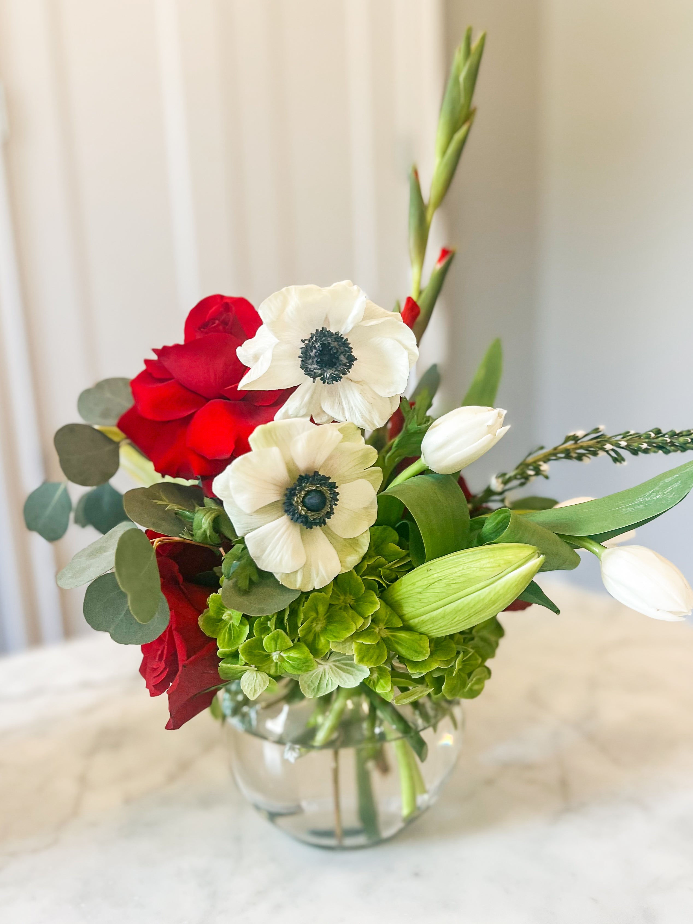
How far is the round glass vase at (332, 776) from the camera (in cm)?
54.4
